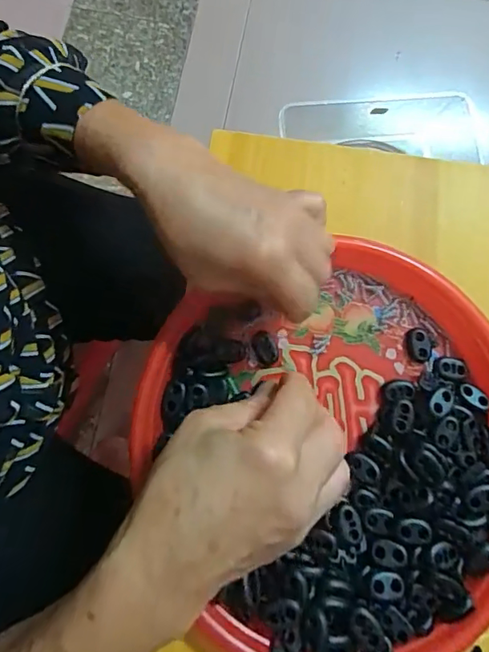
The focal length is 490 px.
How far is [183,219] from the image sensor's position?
248 mm

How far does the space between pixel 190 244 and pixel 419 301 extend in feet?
0.576

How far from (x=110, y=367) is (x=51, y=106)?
617mm

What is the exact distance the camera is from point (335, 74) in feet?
3.797

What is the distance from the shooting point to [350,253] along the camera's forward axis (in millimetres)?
332

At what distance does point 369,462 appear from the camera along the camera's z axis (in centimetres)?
34.8

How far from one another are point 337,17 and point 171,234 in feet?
3.458

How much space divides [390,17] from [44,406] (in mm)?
1088

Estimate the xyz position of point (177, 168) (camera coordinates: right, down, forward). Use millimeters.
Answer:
(-38, -90, 254)

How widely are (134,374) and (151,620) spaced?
578 millimetres

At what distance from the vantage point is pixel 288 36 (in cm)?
107.0

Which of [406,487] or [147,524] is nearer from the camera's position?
[147,524]

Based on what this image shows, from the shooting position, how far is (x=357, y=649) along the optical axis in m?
0.334

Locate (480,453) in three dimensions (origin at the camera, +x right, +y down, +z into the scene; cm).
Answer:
(14.4, 6.6, 34.7)

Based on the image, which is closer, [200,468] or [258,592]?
[200,468]

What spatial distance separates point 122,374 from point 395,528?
1.839ft

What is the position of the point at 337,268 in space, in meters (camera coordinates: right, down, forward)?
(0.064, -0.047, 0.346)

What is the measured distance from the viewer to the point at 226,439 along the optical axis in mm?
257

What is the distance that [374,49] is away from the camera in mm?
1070

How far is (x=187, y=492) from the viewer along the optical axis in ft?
0.820
